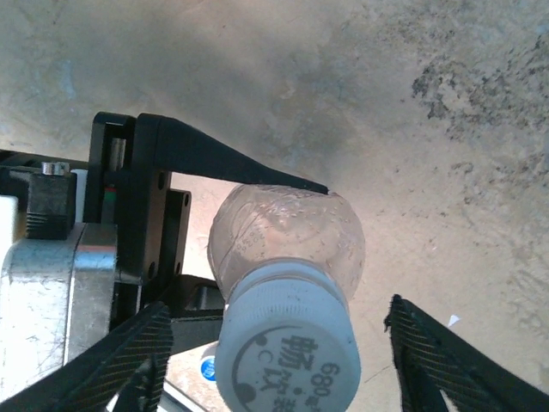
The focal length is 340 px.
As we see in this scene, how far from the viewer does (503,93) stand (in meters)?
0.310

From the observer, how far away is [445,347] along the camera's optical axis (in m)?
0.065

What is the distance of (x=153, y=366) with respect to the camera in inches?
3.33

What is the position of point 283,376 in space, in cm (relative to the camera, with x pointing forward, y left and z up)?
(6.5, -0.2, -3.3)

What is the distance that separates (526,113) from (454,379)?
1.126ft

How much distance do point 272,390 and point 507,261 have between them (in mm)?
348

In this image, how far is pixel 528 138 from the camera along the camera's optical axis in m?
0.314

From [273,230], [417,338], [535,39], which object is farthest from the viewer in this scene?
[535,39]

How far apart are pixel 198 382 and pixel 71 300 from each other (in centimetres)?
31.7

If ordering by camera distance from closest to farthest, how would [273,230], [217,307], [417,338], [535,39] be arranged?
1. [417,338]
2. [273,230]
3. [217,307]
4. [535,39]

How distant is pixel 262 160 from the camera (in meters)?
0.322

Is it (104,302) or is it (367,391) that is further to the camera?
(367,391)

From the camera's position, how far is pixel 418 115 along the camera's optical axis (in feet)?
1.030

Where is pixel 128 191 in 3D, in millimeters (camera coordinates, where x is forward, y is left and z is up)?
(133, 58, 6)

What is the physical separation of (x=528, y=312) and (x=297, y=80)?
1.056 ft

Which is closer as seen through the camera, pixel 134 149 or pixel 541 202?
pixel 134 149

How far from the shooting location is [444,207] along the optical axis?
323 millimetres

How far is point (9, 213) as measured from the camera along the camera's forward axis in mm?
77

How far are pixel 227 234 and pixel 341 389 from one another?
0.083 m

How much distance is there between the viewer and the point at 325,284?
0.246ft

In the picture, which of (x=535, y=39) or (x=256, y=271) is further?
(x=535, y=39)

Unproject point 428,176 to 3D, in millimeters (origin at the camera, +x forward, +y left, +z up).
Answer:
(320, -147, 28)
